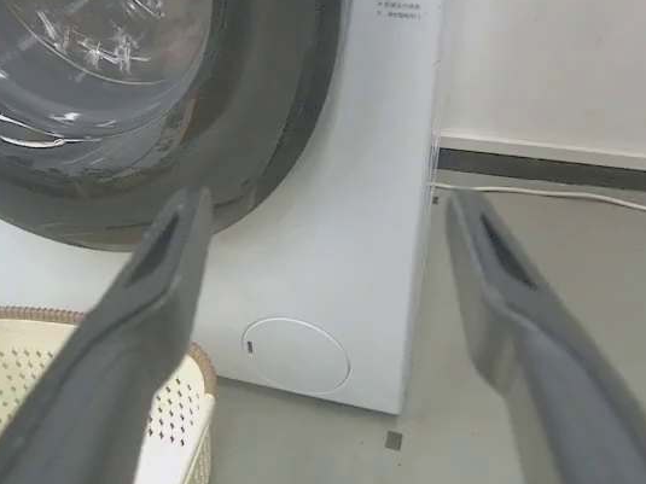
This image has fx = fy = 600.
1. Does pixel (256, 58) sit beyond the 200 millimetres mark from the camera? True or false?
True.
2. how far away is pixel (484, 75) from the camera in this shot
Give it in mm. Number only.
936
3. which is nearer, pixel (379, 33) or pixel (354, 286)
pixel (379, 33)
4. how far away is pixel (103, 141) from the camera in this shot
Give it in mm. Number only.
484
